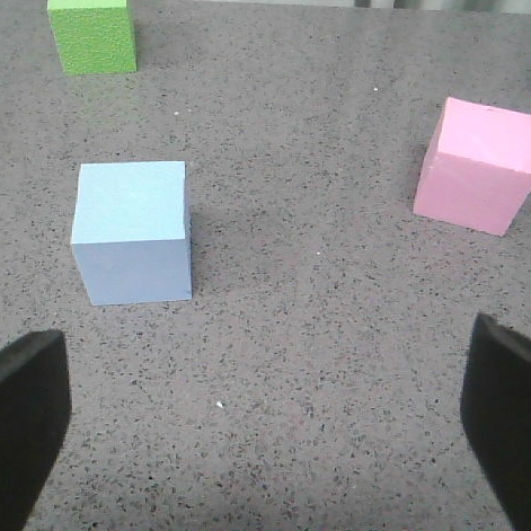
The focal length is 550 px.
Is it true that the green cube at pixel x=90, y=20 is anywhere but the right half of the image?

yes

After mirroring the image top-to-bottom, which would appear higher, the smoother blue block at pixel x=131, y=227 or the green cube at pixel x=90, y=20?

the smoother blue block

